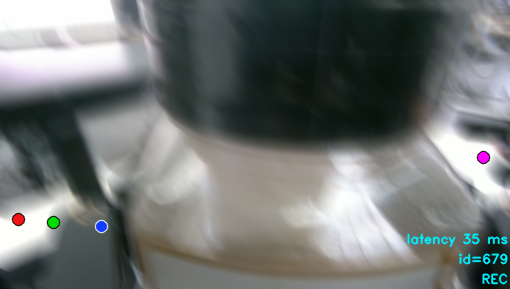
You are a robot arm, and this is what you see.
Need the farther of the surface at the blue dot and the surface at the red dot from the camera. surface at the red dot
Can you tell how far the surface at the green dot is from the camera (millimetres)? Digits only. 352
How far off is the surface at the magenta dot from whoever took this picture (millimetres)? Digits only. 477
